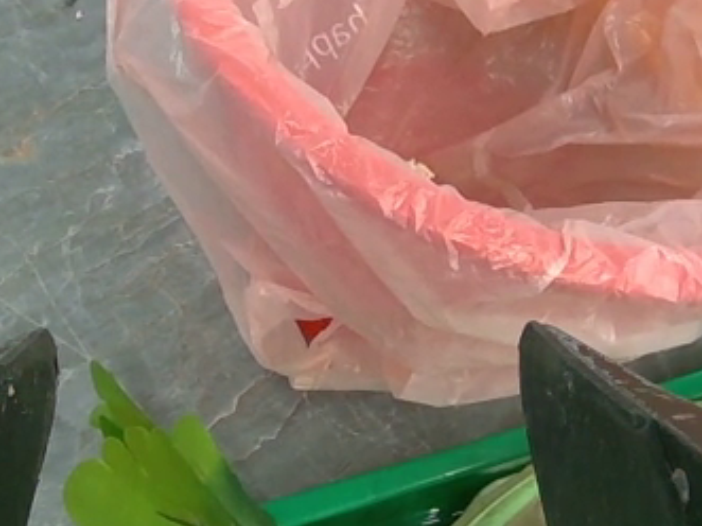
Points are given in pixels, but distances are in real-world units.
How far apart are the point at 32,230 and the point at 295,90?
0.26m

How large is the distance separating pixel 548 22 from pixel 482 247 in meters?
0.20

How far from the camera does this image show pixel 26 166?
412mm

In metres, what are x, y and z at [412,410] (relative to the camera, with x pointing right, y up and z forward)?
(0.028, -0.069, 0.392)

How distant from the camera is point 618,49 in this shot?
0.33 m

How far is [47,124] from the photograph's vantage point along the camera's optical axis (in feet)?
1.39

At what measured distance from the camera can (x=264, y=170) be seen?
0.19 m

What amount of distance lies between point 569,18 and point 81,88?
0.25 metres

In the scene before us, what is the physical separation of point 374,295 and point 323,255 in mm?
16

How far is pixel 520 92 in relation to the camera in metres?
0.37

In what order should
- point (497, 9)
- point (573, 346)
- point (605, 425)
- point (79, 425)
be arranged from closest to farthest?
point (605, 425), point (573, 346), point (497, 9), point (79, 425)

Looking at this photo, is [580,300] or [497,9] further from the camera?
[497,9]

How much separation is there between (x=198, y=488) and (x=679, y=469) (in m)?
0.21

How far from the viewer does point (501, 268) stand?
181 millimetres

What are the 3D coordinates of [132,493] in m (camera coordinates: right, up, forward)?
(-0.063, -0.067, 0.238)

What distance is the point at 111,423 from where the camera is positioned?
0.28 meters

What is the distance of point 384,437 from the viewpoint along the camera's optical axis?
0.38 m

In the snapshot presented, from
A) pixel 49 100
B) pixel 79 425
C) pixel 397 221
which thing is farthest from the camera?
pixel 49 100

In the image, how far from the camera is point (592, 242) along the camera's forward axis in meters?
0.18

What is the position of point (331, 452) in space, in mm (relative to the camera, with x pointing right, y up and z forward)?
(-9, -86, 377)

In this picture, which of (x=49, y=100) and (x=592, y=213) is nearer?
(x=592, y=213)

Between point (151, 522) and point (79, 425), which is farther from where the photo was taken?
point (79, 425)

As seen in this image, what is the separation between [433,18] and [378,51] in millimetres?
29
